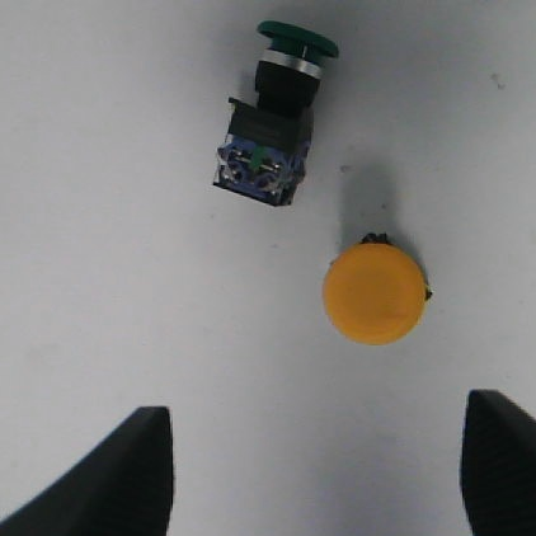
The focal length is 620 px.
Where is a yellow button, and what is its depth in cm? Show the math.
Location: (374, 285)
Opposite edges: (338, 258), (410, 330)
Apparent size = √((410 − 338)² + (330 − 258)²) = 102 px
Real size ≈ 3.8 cm
Depth = focal length × real size ÷ apparent size = 620 × 3.8 ÷ 102 = 23.1 cm
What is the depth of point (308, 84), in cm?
28.1
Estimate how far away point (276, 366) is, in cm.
31.3
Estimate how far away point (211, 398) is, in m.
0.319
